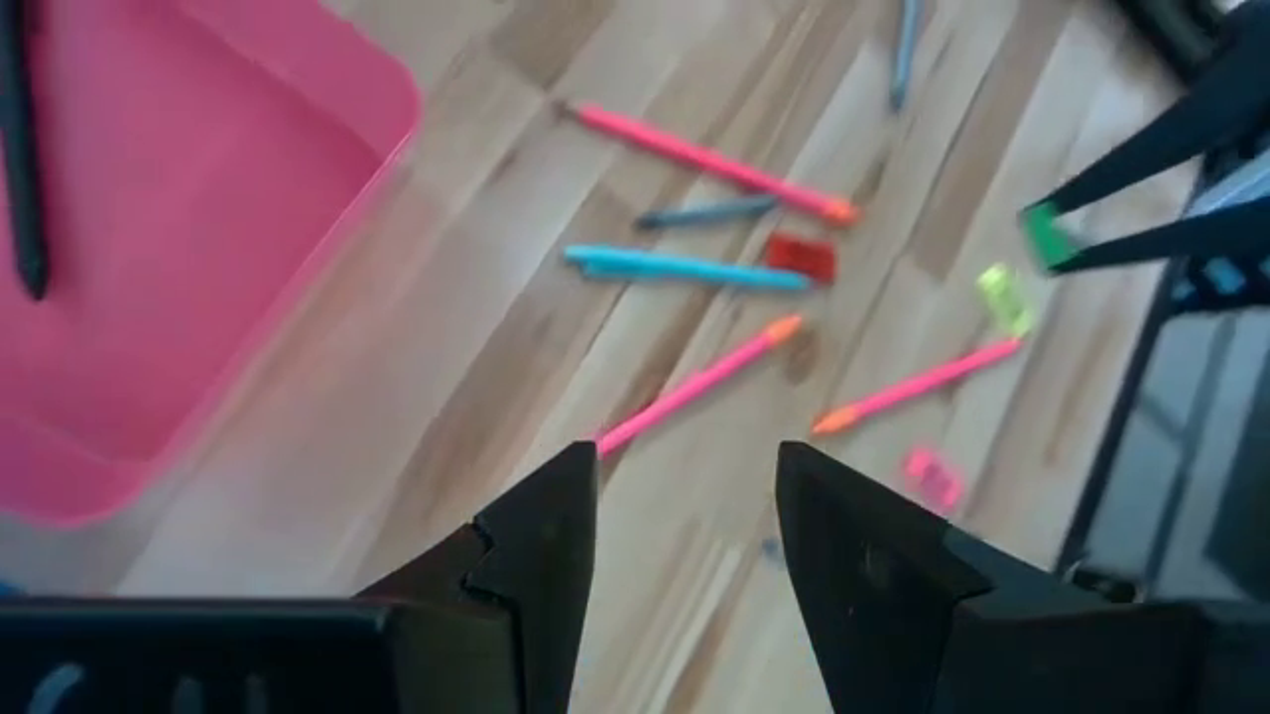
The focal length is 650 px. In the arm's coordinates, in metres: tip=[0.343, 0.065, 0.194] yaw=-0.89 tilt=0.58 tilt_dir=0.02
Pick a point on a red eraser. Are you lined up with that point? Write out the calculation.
Red eraser: at (804, 256)
Going straight down, the gripper lands at: (494, 445)
Gap right in the image ≈ 0.175 m
Gap up in the image ≈ 0.107 m
Image right, in the arm's axes = (cos(yaw), sin(yaw)) = (cos(-0.89), sin(-0.89)) = (0.629, -0.777)
Image up, in the arm's axes = (-sin(yaw), cos(yaw)) = (0.777, 0.629)
Move = gap right × image right + gap up × image up = 0.175 × (0.629, -0.777) + 0.107 × (0.777, 0.629) = (0.193, -0.069) m
Goal = tip + move = (0.343, 0.065) + (0.193, -0.069) = (0.536, -0.004) m
Length of the move = √(0.193² + (-0.069)²) = 0.205 m
Lined up (within 0.02 m)? 0.205 ≥ 0.02, so no
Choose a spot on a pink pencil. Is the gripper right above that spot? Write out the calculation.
Pink pencil: at (782, 328)
Going straight down, the gripper lands at: (494, 445)
Gap right in the image ≈ 0.158 m
Gap up in the image ≈ 0.063 m
Image right, in the arm's axes = (cos(yaw), sin(yaw)) = (cos(-0.89), sin(-0.89)) = (0.629, -0.777)
Image up, in the arm's axes = (-sin(yaw), cos(yaw)) = (0.777, 0.629)
Move = gap right × image right + gap up × image up = 0.158 × (0.629, -0.777) + 0.063 × (0.777, 0.629) = (0.148, -0.083) m
Goal = tip + move = (0.343, 0.065) + (0.148, -0.083) = (0.491, -0.018) m
Length of the move = √(0.148² + (-0.083)²) = 0.170 m
Lined up (within 0.02 m)? 0.170 ≥ 0.02, so no
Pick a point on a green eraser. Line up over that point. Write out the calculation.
Green eraser: at (1056, 246)
Going straight down, the gripper lands at: (494, 445)
Gap right in the image ≈ 0.156 m
Gap up in the image ≈ 0.068 m
Image right, in the arm's axes = (cos(yaw), sin(yaw)) = (cos(-0.89), sin(-0.89)) = (0.629, -0.777)
Image up, in the arm's axes = (-sin(yaw), cos(yaw)) = (0.777, 0.629)
Move = gap right × image right + gap up × image up = 0.156 × (0.629, -0.777) + 0.068 × (0.777, 0.629) = (0.151, -0.078) m
Goal = tip + move = (0.343, 0.065) + (0.151, -0.078) = (0.494, -0.013) m
Length of the move = √(0.151² + (-0.078)²) = 0.170 m
Lined up before the move (within 0.02 m)? 0.170 ≥ 0.02, so no
